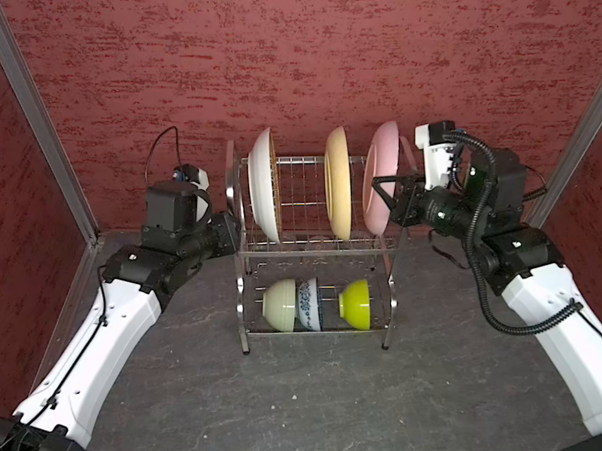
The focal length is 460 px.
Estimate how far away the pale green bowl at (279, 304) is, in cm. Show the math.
Edge pixels: (279, 279), (279, 329)
Actual size: about 10.1 cm
Size in the image = 329 - 279 = 50 px
Depth = focal length * actual size / size in the image = 460 * 10.1 / 50 = 92.9 cm
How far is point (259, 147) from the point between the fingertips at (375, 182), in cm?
19.7
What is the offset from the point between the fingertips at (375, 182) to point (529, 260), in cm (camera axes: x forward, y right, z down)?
-20.1, 14.0, 13.1
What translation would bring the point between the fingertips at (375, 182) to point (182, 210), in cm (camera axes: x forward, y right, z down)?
-13.9, -27.7, 6.4
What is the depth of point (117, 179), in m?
1.14
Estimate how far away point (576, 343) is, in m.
0.47
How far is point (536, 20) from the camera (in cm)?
84.6
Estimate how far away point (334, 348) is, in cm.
101.5
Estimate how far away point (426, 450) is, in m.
0.87
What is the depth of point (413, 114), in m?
0.98
